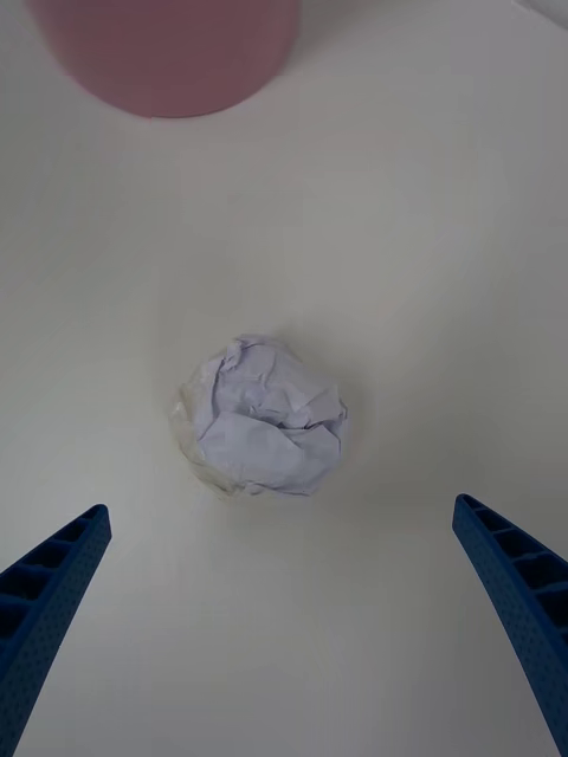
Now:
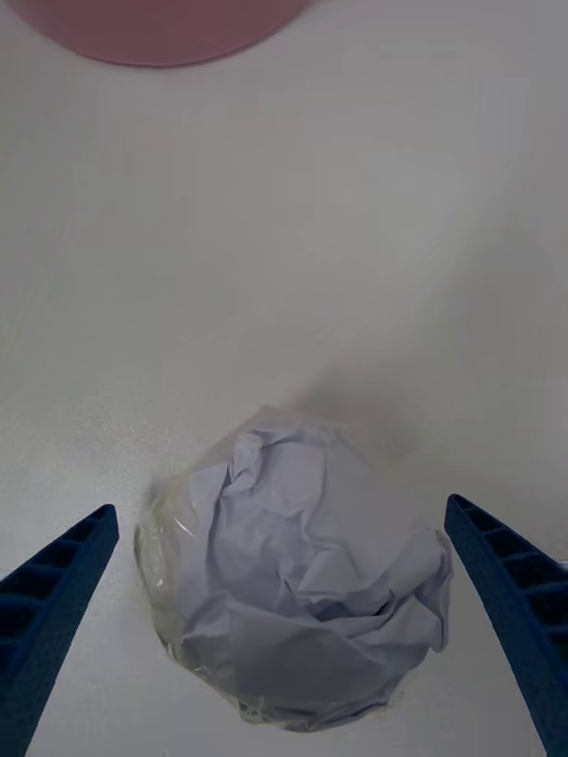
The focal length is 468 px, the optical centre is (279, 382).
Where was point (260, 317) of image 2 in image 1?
[243, 288]
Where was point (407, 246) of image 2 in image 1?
[342, 241]
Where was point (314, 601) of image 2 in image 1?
[266, 415]
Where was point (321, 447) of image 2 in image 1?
[274, 348]
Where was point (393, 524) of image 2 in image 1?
[311, 384]
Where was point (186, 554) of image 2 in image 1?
[200, 402]
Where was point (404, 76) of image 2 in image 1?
[341, 127]
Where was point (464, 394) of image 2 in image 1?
[379, 339]
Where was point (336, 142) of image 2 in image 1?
[295, 172]
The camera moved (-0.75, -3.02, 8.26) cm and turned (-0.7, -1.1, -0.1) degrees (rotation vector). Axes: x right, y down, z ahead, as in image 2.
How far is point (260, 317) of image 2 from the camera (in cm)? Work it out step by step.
In image 1: (243, 288)
Lens distortion: small
With the camera's turn undone = (243, 288) rotated by (0.7, 1.1, 0.1) degrees = (252, 282)
Shift in y = 282 - 317 = -35 px
Pixels from centre = 282 - 382 = -100 px
Depth = (focal length * move down - pixels from centre * move ahead) / shift = (468 * (-3.02) - (-100) * 8.26) / (-35) = (-1413.36 - (-826)) / (-35) = -587.36 / (-35) = 16.8 cm
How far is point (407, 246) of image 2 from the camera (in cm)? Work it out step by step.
In image 1: (342, 241)
Lens distortion: small
With the camera's turn undone = (342, 241) rotated by (0.7, 1.1, 0.1) degrees = (352, 234)
Shift in x = 352 - 407 = -55 px
Pixels from centre = 352 - 279 = 73 px
Depth = (focal length * move right - pixels from centre * move ahead) / shift = (468 * (-0.75) - 73 * 8.26) / (-55) = (-351 - 602.98) / (-55) = -953.98 / (-55) = 17.3 cm
